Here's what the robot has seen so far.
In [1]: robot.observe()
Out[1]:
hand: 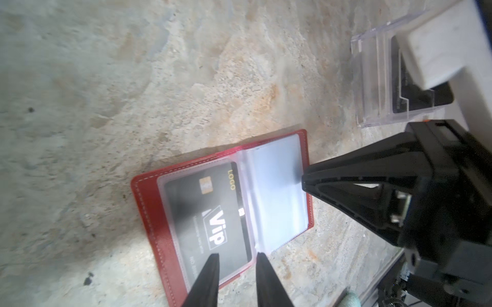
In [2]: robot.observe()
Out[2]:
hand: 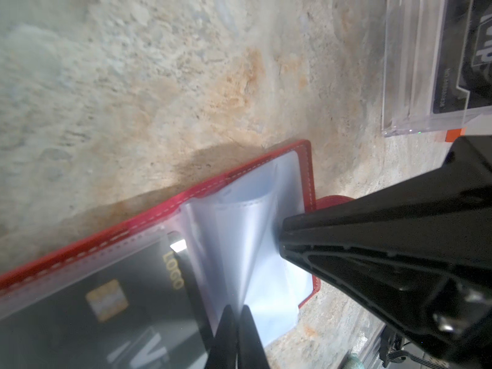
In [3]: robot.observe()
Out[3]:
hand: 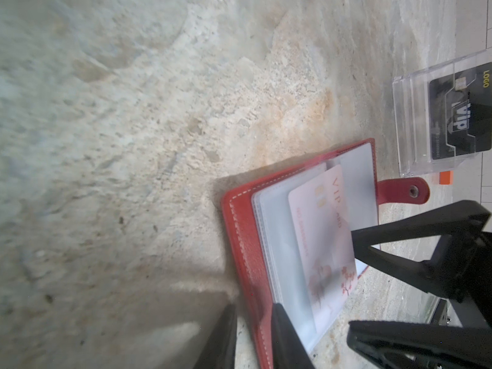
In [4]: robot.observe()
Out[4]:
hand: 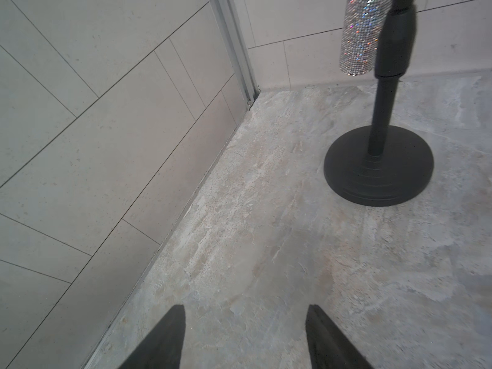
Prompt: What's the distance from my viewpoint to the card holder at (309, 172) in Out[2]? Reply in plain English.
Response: The z-distance from the camera to the card holder at (309, 172) in Out[2] is 12.8 cm.

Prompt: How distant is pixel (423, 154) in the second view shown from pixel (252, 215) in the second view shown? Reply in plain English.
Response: The straight-line distance between pixel (252, 215) in the second view shown and pixel (423, 154) in the second view shown is 30.9 cm.

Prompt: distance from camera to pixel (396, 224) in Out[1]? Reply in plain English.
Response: Pixel (396, 224) in Out[1] appears at a camera distance of 12.9 cm.

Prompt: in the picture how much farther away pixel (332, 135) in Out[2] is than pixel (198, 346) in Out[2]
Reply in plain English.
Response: Taking pixel (198, 346) in Out[2] as the reference, pixel (332, 135) in Out[2] is farther away by 5.3 cm.

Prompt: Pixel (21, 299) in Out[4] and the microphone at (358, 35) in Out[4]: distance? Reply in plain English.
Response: In the real scene, pixel (21, 299) in Out[4] and the microphone at (358, 35) in Out[4] are separated by 43.5 cm, point to point.

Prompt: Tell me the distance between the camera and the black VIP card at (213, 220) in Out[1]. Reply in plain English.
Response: The black VIP card at (213, 220) in Out[1] lies at roughly 13.6 cm from the camera.

